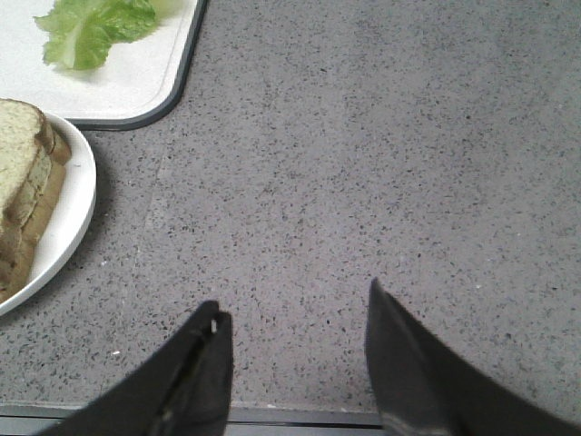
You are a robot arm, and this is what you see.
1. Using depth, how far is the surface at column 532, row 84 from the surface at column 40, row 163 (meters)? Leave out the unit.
0.376
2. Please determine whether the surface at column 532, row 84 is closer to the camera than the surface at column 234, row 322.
no
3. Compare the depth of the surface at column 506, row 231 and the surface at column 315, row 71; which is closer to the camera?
surface at column 506, row 231
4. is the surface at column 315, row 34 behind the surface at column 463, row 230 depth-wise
yes
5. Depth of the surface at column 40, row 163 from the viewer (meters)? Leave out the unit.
0.301
